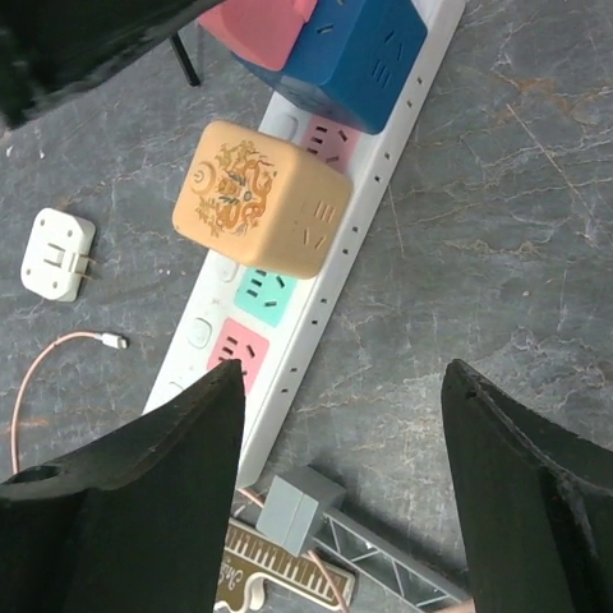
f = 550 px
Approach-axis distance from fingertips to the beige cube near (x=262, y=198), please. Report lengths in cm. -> 10.3 centimetres in the pointing direction.
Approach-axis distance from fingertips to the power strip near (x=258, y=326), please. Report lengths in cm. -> 10.1 centimetres in the pointing direction.
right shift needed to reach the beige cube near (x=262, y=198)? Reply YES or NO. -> NO
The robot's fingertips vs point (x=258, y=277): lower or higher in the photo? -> In the photo, the robot's fingertips appear lower than point (x=258, y=277).
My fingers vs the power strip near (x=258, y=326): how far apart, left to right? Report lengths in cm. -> Estimate: 4.7 centimetres left.
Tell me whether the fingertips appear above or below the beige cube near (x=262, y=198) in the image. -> The fingertips appear below the beige cube near (x=262, y=198) in the image.
